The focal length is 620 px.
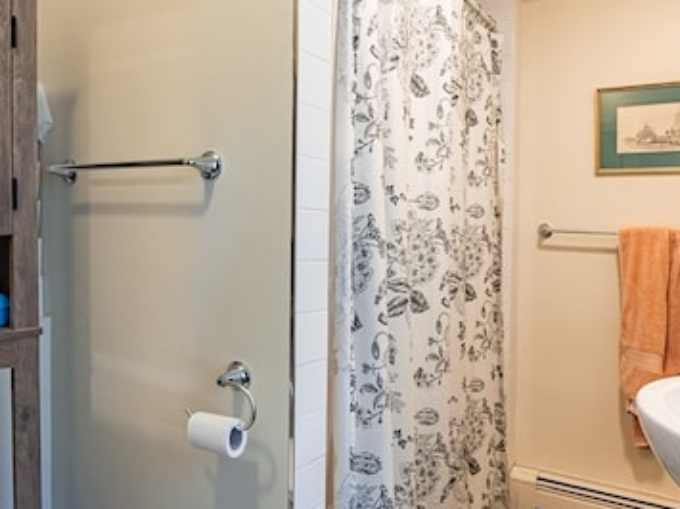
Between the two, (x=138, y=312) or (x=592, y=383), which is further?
(x=592, y=383)

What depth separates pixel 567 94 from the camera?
2.80 m

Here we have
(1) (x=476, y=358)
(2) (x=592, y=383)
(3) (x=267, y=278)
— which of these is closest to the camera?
(3) (x=267, y=278)

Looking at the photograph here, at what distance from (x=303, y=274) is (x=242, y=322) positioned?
19 cm

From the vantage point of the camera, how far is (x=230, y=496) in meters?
1.44

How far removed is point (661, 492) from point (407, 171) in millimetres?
1852

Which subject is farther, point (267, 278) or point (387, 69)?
point (387, 69)

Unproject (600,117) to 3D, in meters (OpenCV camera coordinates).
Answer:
(1.08, -0.57, 2.74)

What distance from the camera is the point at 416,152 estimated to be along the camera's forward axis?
1849 millimetres

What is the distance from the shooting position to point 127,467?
5.31ft

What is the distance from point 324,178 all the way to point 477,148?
1.11 metres

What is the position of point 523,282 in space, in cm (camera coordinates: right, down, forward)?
(83, 13, 292)

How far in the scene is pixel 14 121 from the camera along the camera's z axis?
1349 millimetres

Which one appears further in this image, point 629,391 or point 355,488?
point 629,391

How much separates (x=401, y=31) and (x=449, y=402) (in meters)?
1.19

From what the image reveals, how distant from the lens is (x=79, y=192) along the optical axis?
170 cm

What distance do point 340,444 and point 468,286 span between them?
37.2 inches

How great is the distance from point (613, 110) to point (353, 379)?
5.96ft

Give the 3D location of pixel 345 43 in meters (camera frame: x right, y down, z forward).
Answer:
(0.01, -0.52, 1.54)

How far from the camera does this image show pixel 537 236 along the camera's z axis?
114 inches

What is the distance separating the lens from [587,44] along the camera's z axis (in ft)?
9.08

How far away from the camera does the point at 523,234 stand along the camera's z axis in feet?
9.54

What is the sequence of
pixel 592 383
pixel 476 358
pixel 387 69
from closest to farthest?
pixel 387 69, pixel 476 358, pixel 592 383
